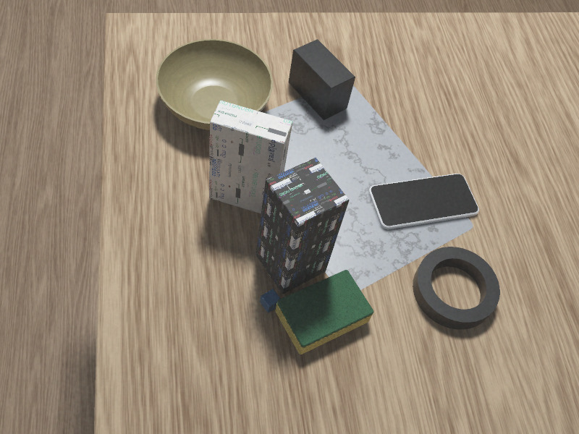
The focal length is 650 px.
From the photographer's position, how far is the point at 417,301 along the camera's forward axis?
34.51 inches

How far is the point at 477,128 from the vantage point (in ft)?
3.48

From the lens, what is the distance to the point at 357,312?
825 millimetres

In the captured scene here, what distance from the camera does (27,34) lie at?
2.32m

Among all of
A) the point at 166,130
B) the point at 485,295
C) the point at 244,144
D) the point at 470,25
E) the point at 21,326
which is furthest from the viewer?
the point at 21,326

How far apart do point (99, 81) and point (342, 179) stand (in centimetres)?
152.0

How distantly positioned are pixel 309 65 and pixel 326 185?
0.32 meters

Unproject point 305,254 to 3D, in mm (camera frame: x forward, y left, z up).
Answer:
(795, -20, -45)

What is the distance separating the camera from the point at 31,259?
1.85m

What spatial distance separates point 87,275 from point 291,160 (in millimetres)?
1066

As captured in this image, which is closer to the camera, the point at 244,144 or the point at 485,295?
the point at 244,144

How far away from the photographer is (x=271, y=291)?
2.758ft

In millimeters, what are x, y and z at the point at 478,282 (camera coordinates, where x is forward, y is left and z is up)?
(899, -260, -90)

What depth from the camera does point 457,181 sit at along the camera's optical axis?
0.99 meters

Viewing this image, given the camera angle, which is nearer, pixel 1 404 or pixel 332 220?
pixel 332 220

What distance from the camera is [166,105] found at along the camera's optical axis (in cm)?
94.8

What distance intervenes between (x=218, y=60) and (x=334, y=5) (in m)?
1.68

